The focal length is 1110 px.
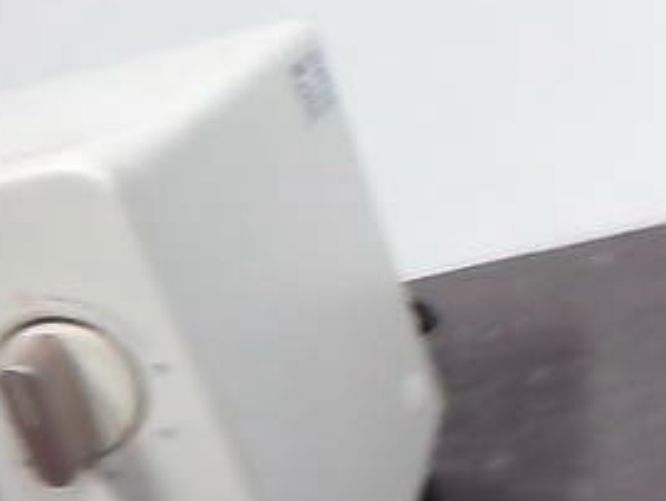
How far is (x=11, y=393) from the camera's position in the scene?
10.30 inches

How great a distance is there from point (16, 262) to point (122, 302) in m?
0.025

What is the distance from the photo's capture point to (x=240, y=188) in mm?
324

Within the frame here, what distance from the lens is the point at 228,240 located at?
305 millimetres

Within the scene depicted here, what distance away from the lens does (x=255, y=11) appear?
722mm

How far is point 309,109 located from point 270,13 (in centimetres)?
33.4

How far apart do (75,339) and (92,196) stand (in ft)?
0.116

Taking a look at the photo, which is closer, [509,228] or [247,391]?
[247,391]

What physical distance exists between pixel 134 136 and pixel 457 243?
48.3cm

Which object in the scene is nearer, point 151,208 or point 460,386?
point 151,208

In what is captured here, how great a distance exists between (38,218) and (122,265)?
0.021m

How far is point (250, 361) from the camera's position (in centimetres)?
30.0

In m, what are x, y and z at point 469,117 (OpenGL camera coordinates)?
(0.088, 0.086, -0.715)

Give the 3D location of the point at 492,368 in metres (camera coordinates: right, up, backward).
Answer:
(0.084, -0.063, -0.583)

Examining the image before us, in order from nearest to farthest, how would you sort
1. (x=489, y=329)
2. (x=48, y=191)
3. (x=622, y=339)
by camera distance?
(x=48, y=191) → (x=622, y=339) → (x=489, y=329)

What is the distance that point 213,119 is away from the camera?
12.51 inches

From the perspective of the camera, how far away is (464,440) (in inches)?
20.39

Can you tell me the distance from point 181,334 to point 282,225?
85mm

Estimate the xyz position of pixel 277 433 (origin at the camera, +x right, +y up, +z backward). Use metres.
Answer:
(-0.015, -0.050, -0.307)

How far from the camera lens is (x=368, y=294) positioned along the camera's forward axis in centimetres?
41.4

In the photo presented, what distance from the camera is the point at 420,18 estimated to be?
2.294 ft

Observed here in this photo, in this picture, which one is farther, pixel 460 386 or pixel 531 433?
pixel 460 386

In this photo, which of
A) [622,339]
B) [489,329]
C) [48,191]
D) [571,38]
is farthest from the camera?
[571,38]
